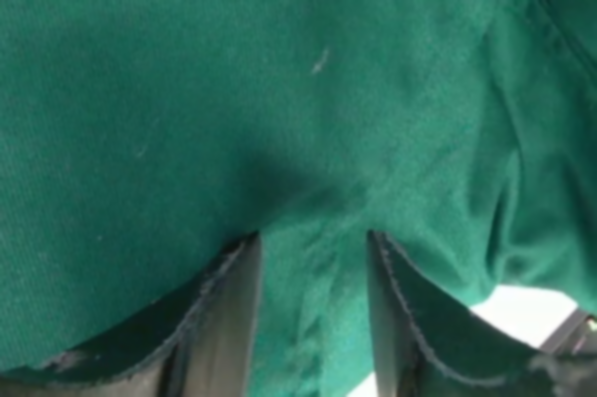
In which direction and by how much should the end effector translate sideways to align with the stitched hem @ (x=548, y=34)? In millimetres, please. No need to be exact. right 74
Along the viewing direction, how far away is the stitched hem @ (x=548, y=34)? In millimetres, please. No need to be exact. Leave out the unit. 177
